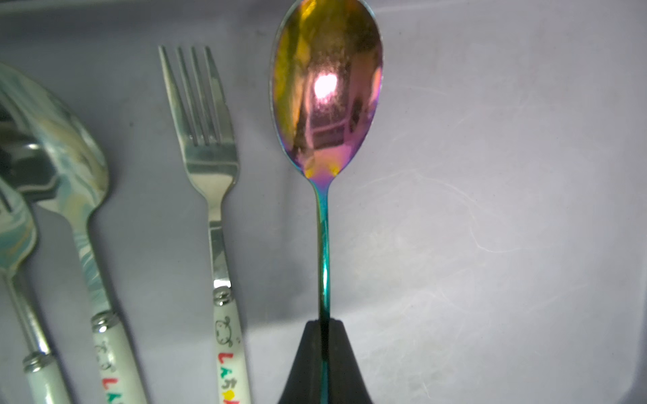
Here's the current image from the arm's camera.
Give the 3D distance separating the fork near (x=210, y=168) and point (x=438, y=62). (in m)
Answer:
I'd say 0.115 m.
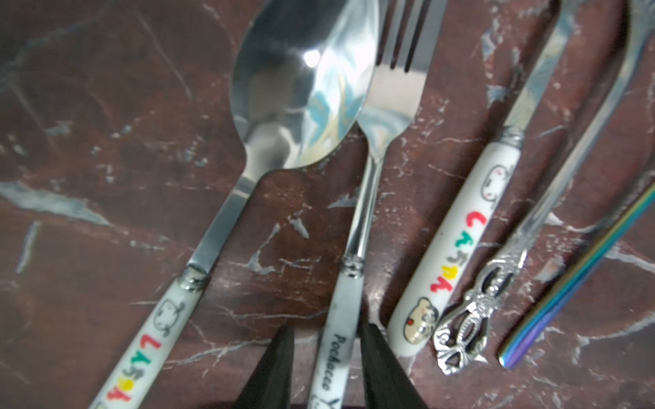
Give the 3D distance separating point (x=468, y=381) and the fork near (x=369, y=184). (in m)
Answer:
I'd say 0.105 m.
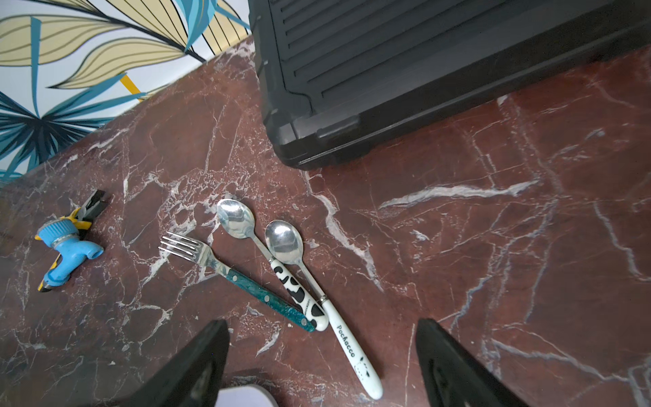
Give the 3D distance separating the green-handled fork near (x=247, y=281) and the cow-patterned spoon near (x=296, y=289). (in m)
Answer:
I'd say 0.064 m.
